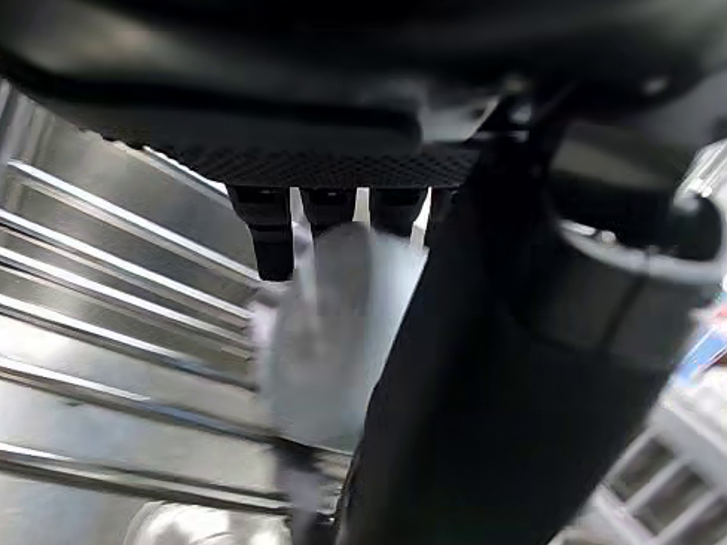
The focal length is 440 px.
Which of the cup located at x=327, y=339 or the surface at x=268, y=328 is the shorter distance from the camera? Use a full sentence. -> Looking at the cup located at x=327, y=339 and the surface at x=268, y=328, the camera sits closer to the cup located at x=327, y=339.
Depth reading at the surface at x=544, y=187? Tell me briefly. -> The surface at x=544, y=187 is at a depth of 4.8 centimeters.
What is the distance between the camera and the surface at x=440, y=539? Use a full sentence. -> Looking through the camera, the surface at x=440, y=539 is about 6.1 centimeters away.
Roughly how far is the cup located at x=327, y=339 from the surface at x=544, y=187 in the actual scene? Use a full sentence. -> Going straight from the cup located at x=327, y=339 to the surface at x=544, y=187 covers 8.8 centimeters.
